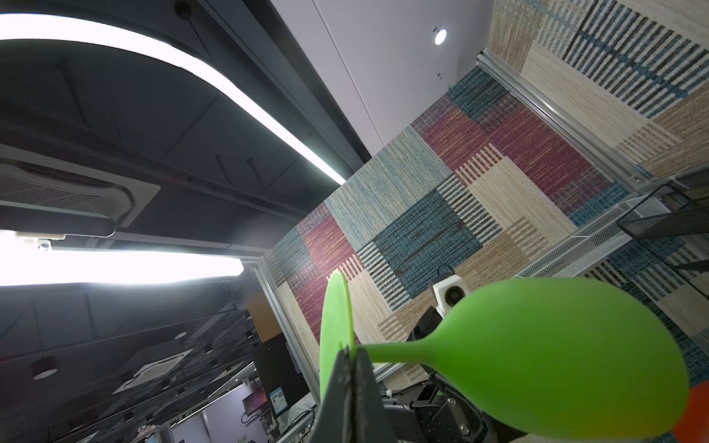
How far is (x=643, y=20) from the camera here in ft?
1.369

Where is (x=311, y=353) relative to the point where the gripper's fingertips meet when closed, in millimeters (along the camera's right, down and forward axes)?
(-129, 375, 747)

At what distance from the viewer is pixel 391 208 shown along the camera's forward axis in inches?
32.61

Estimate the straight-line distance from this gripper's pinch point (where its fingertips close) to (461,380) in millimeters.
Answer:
55

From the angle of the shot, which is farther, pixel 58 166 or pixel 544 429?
pixel 58 166

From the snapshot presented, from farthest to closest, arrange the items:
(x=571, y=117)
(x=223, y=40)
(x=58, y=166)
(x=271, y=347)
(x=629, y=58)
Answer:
1. (x=223, y=40)
2. (x=58, y=166)
3. (x=271, y=347)
4. (x=571, y=117)
5. (x=629, y=58)

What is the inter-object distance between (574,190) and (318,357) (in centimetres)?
88.8

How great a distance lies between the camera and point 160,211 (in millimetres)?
2597

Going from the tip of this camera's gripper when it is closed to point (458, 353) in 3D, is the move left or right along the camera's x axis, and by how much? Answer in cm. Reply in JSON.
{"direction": "right", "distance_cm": 4.9}

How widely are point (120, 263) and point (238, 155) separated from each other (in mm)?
2704

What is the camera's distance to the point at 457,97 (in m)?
0.812

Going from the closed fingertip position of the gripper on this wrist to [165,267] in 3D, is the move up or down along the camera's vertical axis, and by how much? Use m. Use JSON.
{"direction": "down", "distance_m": 0.061}

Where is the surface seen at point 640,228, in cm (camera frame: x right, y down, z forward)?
(59.1, 1.8, 50.8)

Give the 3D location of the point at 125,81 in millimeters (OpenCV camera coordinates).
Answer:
(-1717, -982, 1902)

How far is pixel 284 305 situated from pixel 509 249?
747 mm

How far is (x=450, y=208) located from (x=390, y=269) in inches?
10.19

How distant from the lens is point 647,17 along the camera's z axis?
16.23 inches

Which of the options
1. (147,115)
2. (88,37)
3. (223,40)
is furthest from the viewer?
(147,115)

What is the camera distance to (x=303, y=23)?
61.92 inches

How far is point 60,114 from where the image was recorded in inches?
71.38

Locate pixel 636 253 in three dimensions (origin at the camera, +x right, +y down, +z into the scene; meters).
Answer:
(0.700, 0.081, 0.610)

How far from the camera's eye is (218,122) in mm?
2545

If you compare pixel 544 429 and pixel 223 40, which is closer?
pixel 544 429

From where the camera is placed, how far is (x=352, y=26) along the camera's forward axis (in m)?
1.754

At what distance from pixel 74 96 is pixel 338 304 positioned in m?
2.761

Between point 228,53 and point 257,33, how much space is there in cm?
35.2

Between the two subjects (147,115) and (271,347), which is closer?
(271,347)
